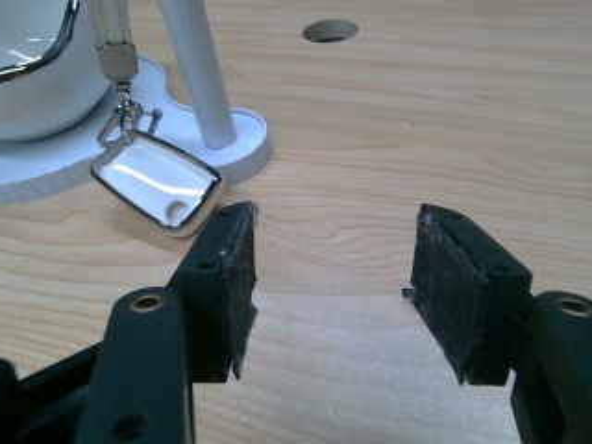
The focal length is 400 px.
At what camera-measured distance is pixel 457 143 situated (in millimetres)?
237

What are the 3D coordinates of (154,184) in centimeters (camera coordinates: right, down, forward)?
(-7.3, -2.0, 20.8)

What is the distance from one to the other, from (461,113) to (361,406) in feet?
0.635

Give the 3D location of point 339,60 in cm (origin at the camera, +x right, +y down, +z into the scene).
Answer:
(3.5, -12.9, 32.0)

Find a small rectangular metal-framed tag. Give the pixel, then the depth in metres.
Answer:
(156,184), 0.208 metres

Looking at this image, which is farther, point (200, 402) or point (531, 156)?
point (531, 156)

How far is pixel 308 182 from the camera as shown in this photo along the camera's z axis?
22.8 cm

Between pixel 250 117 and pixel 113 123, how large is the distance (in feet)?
0.262

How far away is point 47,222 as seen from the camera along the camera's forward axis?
9.07 inches

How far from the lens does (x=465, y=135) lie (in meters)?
0.240

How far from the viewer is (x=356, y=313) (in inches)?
6.71

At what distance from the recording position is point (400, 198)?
0.212 metres

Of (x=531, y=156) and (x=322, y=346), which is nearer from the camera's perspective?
(x=322, y=346)

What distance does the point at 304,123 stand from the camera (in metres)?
0.267

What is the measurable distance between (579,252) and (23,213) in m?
0.295

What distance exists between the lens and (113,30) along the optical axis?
18.0 cm

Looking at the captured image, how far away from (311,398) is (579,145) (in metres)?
0.205

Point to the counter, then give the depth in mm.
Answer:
(330, 30), 375 mm

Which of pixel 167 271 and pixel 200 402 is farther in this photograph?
pixel 167 271
